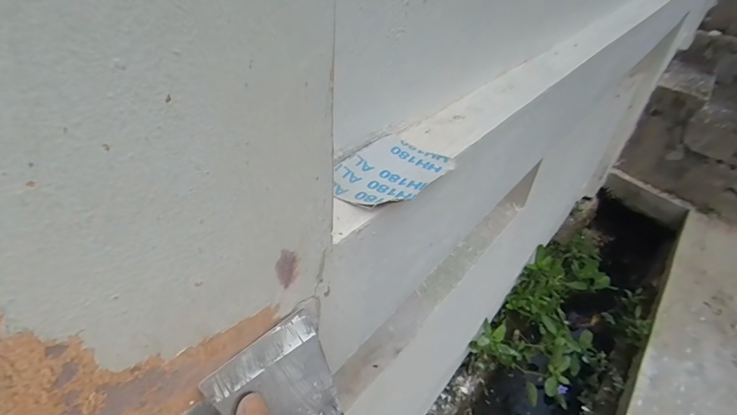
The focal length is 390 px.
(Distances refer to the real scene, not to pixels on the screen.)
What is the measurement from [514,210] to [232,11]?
1068mm

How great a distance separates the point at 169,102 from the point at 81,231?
1.96 inches

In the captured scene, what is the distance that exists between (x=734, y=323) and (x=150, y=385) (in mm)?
2549

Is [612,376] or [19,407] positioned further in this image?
[612,376]

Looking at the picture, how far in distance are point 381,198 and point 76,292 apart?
19.1 centimetres

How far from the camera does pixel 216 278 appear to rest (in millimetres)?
181

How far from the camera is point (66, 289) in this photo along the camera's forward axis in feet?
0.42

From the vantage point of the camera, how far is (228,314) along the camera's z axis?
0.663 ft

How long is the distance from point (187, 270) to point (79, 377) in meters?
0.05

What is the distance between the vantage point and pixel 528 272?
180.4 centimetres

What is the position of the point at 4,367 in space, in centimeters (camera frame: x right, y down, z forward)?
(-11.9, 5.2, 12.6)

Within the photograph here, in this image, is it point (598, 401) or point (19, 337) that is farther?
point (598, 401)

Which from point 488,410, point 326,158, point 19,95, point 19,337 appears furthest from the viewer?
point 488,410

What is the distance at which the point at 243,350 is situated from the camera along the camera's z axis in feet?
0.74

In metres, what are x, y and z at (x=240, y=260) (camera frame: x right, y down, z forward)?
(-0.062, 0.026, 0.188)

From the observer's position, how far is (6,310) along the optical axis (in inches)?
4.66

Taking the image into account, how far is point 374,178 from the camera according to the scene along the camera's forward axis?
0.31 meters

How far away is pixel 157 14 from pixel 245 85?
0.04 metres

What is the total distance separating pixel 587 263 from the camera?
2230mm

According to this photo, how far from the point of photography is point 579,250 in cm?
232.2

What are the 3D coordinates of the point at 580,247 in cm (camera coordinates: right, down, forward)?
(129.0, 24.1, 234.9)

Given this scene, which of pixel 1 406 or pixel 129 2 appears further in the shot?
pixel 1 406

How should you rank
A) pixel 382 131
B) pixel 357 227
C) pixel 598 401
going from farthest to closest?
pixel 598 401, pixel 382 131, pixel 357 227
